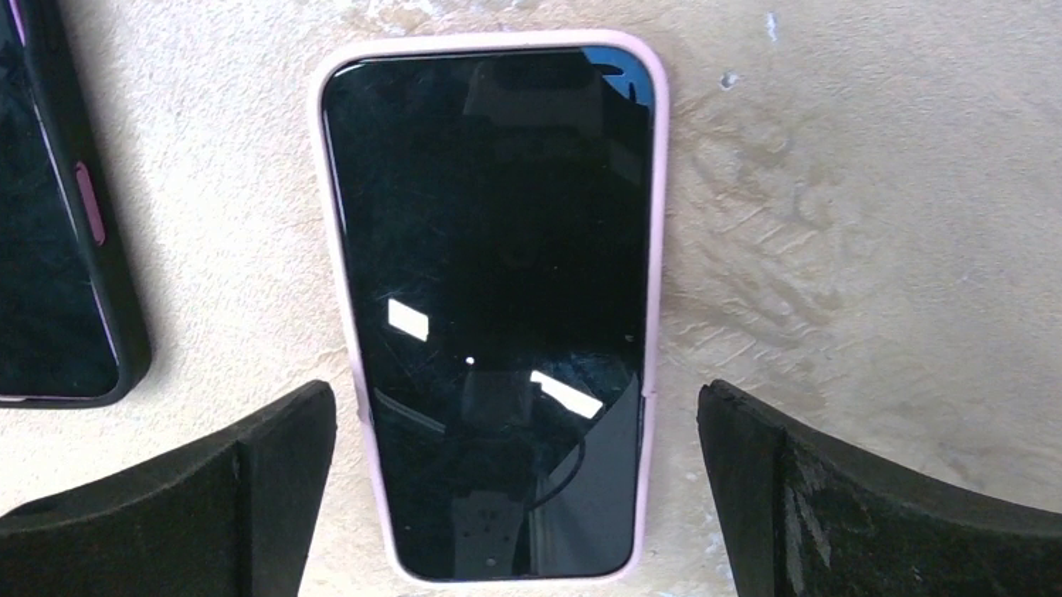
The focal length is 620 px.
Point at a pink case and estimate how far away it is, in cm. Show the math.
Location: (499, 297)
Opposite edges: (344, 313), (660, 301)
Span in the image = √((660 - 344)² + (313 - 301)²) = 316 px
Actual span ≈ 7.4 cm
Distance = focal length × actual span / span in the image = 620 × 7.4 / 316 = 14.5 cm
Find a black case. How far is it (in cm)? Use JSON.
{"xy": [10, 190], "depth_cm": 13.4}
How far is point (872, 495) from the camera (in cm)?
7.8
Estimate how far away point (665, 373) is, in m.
0.17
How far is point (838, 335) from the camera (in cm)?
16.2
